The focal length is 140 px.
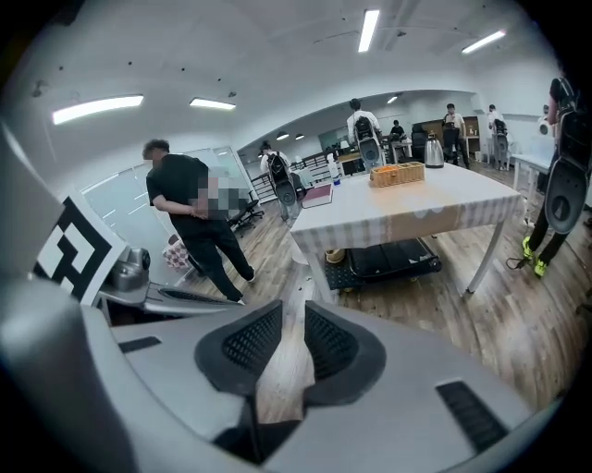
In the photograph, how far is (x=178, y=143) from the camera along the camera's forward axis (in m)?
2.403

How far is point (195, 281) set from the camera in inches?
80.49

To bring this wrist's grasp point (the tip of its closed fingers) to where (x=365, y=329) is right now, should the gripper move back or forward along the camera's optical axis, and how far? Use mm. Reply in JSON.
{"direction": "back", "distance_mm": 45}

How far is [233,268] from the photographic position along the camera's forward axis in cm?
200.5

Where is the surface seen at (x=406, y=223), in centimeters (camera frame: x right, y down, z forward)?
(43.1, -4.3, 45.3)

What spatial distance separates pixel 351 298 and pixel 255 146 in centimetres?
534.5

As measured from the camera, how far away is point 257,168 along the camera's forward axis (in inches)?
187.83

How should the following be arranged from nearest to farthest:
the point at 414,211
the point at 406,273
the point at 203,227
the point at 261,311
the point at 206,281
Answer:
1. the point at 261,311
2. the point at 414,211
3. the point at 406,273
4. the point at 203,227
5. the point at 206,281

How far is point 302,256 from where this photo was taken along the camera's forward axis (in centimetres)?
67.2

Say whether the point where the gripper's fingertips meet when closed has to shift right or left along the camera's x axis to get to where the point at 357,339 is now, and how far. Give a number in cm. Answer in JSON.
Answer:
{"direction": "right", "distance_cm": 3.8}

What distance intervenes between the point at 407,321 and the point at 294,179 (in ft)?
10.042

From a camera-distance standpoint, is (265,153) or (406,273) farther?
(265,153)

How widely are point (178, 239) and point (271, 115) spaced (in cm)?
403.9

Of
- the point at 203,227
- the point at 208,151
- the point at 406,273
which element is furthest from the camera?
the point at 208,151

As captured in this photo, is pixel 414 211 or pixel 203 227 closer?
pixel 414 211

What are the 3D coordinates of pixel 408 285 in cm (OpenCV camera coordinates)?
(87.8, 40.0, 86.6)

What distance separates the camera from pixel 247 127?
3613 mm

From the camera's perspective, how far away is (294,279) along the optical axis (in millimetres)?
1399

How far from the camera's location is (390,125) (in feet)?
11.358

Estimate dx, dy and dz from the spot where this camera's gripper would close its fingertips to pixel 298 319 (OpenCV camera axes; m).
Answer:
(0.036, 0.620, 0.897)

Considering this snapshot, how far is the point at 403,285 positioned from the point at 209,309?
1.263m

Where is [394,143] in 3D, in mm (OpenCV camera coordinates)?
(2742, -2495, 2946)

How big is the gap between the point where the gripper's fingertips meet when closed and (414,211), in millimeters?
571

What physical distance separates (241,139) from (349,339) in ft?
17.129

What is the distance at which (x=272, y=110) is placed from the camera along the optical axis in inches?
127.58

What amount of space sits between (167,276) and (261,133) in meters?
4.440

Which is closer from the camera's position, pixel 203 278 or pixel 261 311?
pixel 261 311
